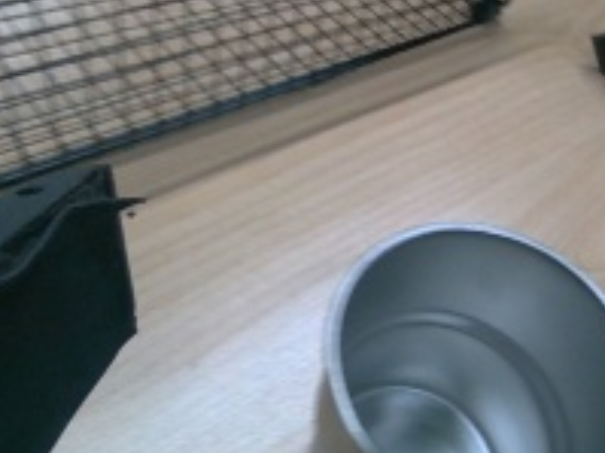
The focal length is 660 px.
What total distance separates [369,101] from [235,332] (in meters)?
0.143

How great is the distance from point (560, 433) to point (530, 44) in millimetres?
270

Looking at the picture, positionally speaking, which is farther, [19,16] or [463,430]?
[19,16]

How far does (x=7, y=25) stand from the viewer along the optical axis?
1.049 feet

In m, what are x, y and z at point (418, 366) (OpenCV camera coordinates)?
(0.038, 0.045, 0.214)

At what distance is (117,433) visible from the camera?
0.702 ft

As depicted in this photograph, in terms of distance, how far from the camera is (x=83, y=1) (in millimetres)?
337

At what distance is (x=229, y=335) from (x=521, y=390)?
0.332 feet

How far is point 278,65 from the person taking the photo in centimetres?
32.9

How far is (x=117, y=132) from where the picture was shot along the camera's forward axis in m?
0.288

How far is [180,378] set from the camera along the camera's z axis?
0.227 metres

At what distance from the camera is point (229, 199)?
0.903 ft

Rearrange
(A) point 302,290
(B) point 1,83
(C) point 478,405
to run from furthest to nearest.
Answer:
(B) point 1,83 > (A) point 302,290 > (C) point 478,405

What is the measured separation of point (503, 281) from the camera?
0.180 meters

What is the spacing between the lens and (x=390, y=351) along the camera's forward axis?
8.17 inches

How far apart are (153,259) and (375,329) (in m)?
0.098

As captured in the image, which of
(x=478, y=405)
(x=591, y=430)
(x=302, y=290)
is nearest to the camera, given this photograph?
(x=591, y=430)

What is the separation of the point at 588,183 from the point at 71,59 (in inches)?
9.80

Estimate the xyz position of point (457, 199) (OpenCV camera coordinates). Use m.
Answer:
(0.070, -0.012, 0.292)

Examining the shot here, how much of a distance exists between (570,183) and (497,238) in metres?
0.160

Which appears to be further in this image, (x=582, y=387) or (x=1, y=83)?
(x=1, y=83)

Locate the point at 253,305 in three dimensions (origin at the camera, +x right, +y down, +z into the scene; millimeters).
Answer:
(-16, 28, 246)
